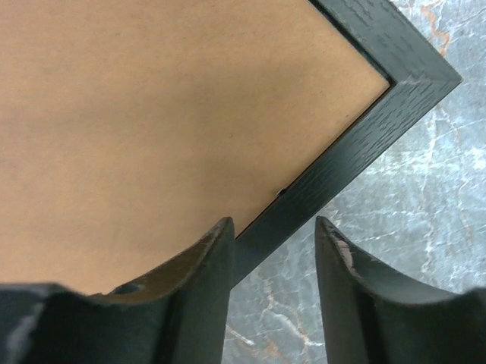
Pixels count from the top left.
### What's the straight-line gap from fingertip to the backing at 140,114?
Approximately 8.4 centimetres

